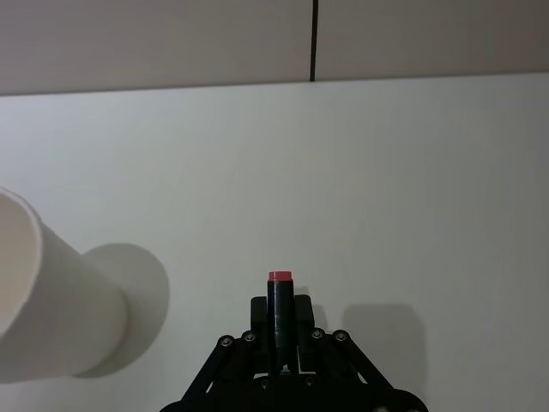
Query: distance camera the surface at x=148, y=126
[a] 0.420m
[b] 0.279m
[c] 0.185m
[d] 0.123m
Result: b
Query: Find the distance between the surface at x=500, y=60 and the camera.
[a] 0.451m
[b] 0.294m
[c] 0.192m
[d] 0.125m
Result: b
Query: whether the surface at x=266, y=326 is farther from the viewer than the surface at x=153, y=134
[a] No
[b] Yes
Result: a
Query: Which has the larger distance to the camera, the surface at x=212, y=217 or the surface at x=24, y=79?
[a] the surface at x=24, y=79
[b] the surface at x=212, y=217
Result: a
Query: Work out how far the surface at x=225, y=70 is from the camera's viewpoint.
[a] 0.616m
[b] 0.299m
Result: b
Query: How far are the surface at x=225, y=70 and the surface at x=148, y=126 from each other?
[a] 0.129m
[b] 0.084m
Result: b
